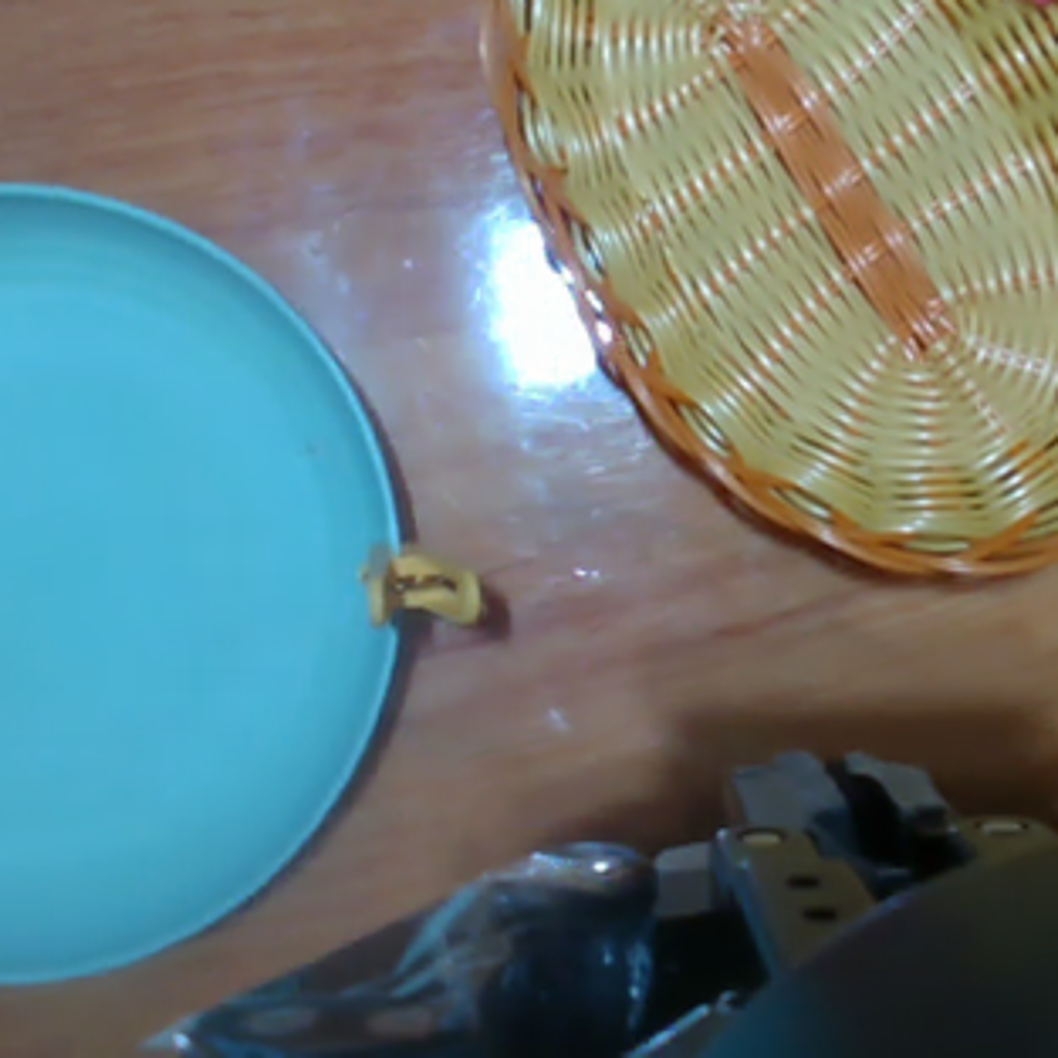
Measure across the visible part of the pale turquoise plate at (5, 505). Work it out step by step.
Real size ≈ 19.9 cm
Edge pixels: (3, 187), (3, 981)
Size in pixels = 981 - 187 = 794 px
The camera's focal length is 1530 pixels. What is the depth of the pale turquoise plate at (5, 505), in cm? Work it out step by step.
Depth = focal length · real size / size in pixels = 1530 · 19.9 / 794 = 38.3 cm
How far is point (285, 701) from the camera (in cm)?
40.2
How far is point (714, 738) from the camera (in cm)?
40.3
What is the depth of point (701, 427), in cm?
38.2
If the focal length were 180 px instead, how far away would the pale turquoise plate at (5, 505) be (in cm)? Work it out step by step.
Depth = focal length · real size / size in pixels = 180 · 19.9 / 794 = 4.5 cm
